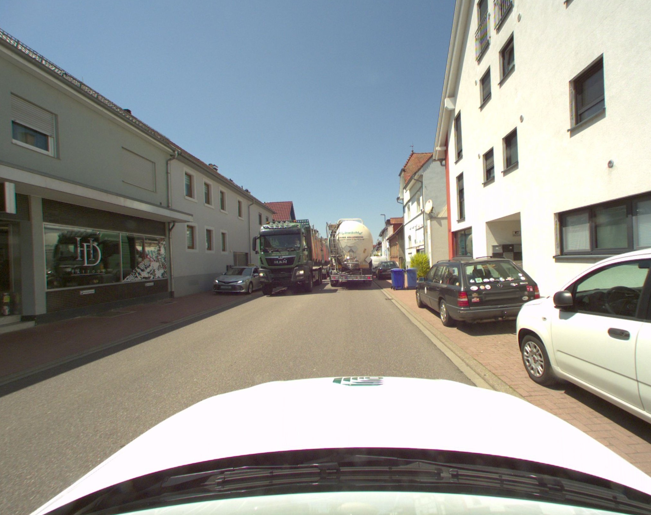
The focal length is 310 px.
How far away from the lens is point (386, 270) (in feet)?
77.7

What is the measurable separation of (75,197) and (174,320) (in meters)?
4.21

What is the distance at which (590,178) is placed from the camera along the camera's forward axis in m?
6.05

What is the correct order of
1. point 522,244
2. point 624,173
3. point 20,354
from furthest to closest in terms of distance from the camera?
point 522,244 → point 20,354 → point 624,173

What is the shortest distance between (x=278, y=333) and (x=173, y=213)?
29.4ft

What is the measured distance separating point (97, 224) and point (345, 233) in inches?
401

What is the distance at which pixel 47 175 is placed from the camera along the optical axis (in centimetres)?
939

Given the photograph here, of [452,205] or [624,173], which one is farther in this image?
[452,205]

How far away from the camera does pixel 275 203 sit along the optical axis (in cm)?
4302

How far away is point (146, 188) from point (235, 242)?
31.5ft

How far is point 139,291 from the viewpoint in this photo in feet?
41.9

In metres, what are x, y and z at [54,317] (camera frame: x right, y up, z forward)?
(-7.43, -1.65, 9.32)

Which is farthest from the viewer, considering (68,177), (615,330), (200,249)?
(200,249)

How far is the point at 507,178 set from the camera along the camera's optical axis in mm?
9588

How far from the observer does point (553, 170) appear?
727cm

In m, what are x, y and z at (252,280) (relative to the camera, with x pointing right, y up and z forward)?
(-3.82, -1.21, 17.15)

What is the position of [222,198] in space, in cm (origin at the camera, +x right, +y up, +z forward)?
(-677, 390, 2148)

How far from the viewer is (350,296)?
1338cm

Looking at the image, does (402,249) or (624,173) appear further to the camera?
(402,249)

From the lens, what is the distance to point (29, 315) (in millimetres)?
8849

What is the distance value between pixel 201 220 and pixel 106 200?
26.0ft

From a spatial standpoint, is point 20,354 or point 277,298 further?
point 277,298

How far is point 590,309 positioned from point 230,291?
50.2ft
